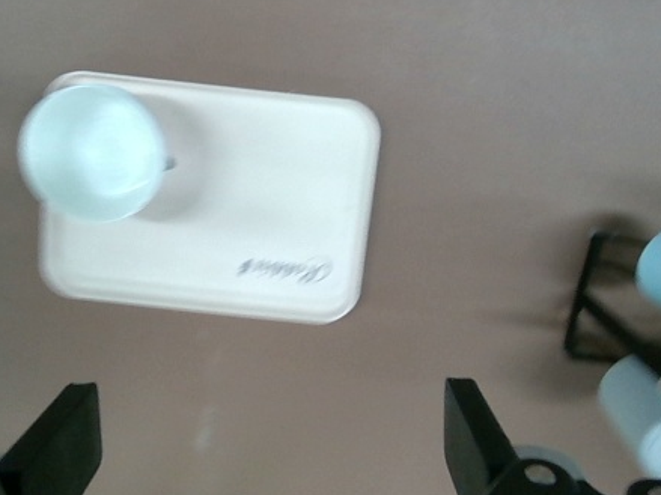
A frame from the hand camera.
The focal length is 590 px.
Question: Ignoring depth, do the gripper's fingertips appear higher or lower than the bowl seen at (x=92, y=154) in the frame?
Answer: lower

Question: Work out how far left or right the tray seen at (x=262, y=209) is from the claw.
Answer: 37 mm left

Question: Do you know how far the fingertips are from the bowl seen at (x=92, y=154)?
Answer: 421 mm

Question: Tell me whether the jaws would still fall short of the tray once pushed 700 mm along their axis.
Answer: nope

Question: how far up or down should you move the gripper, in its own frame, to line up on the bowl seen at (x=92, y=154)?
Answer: 45 mm up

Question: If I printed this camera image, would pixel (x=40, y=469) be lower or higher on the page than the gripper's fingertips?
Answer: lower

